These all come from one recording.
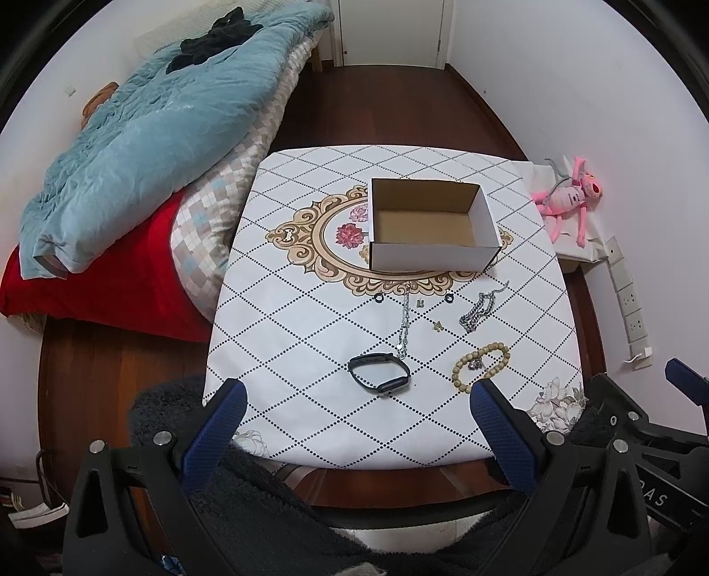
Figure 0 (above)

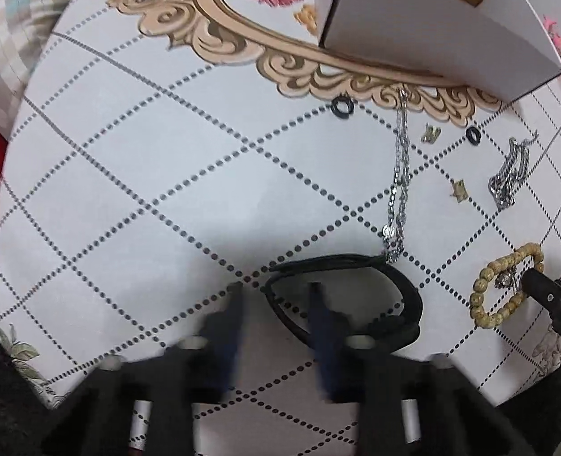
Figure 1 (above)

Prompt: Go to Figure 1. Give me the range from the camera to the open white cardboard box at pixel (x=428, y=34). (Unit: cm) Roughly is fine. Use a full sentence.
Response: Measured from the camera, the open white cardboard box at pixel (x=428, y=34) is 12 centimetres away.

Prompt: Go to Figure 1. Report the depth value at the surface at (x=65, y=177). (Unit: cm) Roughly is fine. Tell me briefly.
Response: The surface at (x=65, y=177) is at a depth of 13 centimetres.

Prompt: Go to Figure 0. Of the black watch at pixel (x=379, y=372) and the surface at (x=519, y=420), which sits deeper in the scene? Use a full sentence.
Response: Comparing how far the black watch at pixel (x=379, y=372) and the surface at (x=519, y=420) are from the camera, the farther is the black watch at pixel (x=379, y=372).

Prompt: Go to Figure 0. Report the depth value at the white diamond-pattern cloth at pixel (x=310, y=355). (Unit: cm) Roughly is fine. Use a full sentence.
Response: Seen from the camera, the white diamond-pattern cloth at pixel (x=310, y=355) lies at a depth of 35 centimetres.

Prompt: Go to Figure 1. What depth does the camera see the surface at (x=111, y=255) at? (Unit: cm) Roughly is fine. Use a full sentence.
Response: The distance between the lens and the surface at (x=111, y=255) is 13 centimetres.

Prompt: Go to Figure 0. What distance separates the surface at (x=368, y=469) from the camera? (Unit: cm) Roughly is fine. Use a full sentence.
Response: Measured from the camera, the surface at (x=368, y=469) is 30 centimetres away.

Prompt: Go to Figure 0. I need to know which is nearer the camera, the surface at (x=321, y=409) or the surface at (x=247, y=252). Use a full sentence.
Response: Between the surface at (x=321, y=409) and the surface at (x=247, y=252), the one more in the foreground is the surface at (x=321, y=409).

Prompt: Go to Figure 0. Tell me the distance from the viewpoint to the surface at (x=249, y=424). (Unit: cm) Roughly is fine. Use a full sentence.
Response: From the lens, the surface at (x=249, y=424) is about 31 centimetres away.

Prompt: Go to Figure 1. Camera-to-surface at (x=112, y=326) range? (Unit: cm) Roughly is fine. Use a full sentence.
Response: The distance between the camera and the surface at (x=112, y=326) comes out to 13 centimetres.

